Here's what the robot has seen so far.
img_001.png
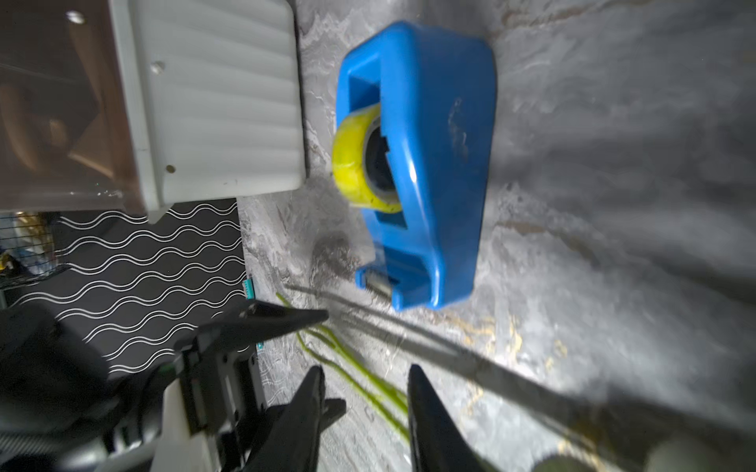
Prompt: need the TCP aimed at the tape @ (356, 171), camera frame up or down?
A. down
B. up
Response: B.

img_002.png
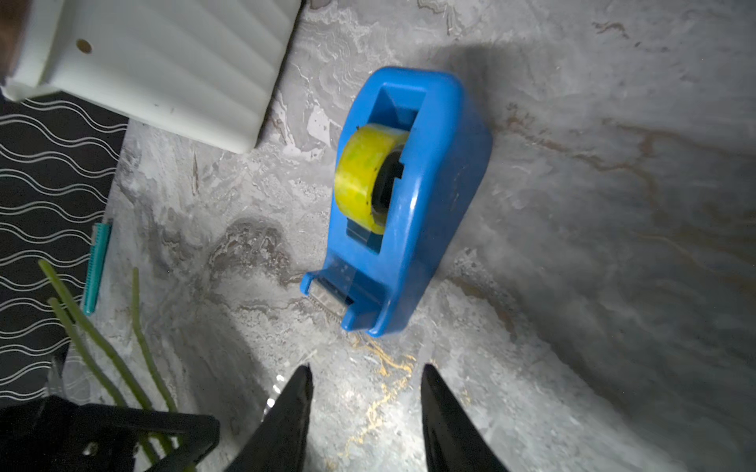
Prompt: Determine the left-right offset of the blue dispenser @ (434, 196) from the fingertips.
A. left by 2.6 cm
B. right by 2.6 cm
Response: B.

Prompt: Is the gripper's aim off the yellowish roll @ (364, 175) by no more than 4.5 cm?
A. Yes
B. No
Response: B.

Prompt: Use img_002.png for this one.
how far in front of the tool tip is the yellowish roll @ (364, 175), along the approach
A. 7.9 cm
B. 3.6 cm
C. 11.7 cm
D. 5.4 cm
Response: B.

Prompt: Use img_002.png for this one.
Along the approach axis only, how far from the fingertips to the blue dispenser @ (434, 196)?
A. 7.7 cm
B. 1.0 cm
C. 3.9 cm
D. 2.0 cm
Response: C.

